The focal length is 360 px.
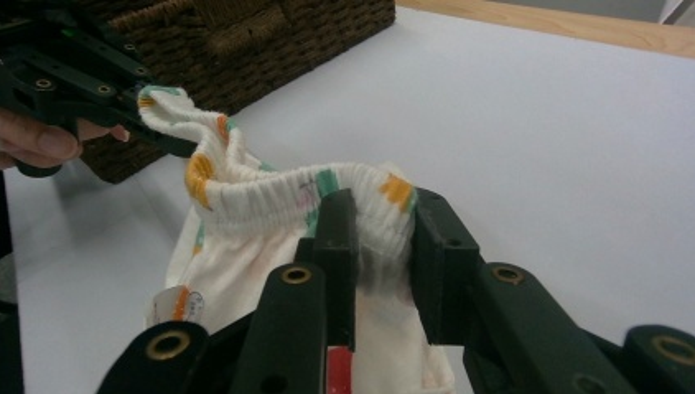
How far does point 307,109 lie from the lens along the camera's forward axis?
350mm

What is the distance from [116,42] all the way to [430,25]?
0.34m

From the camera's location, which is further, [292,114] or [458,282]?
[292,114]

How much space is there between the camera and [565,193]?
0.733 feet

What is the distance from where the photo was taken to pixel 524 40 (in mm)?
358

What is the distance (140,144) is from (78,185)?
0.260 feet

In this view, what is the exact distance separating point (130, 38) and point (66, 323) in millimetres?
214

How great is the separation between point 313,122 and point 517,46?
21.6 centimetres

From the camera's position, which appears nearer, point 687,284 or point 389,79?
point 687,284

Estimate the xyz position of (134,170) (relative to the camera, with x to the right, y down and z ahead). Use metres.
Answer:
(-0.199, -0.025, 0.331)

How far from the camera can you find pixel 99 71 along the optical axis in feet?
0.62

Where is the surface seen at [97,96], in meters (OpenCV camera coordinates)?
(-0.117, -0.047, 0.166)

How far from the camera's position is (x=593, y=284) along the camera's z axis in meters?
0.18

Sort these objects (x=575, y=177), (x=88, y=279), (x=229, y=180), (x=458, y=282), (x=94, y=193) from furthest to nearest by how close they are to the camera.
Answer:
1. (x=94, y=193)
2. (x=88, y=279)
3. (x=575, y=177)
4. (x=229, y=180)
5. (x=458, y=282)

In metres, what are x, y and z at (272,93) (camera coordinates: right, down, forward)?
(-0.081, -0.112, 0.385)

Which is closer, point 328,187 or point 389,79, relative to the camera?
point 328,187

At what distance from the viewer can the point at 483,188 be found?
23.9 cm

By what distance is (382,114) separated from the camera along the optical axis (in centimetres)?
32.0

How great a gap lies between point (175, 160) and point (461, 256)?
32.4 centimetres

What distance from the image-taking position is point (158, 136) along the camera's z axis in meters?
0.18

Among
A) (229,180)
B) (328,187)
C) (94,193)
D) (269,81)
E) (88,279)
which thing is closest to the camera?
(328,187)

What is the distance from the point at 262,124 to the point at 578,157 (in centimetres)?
26.5

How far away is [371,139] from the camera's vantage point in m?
0.30
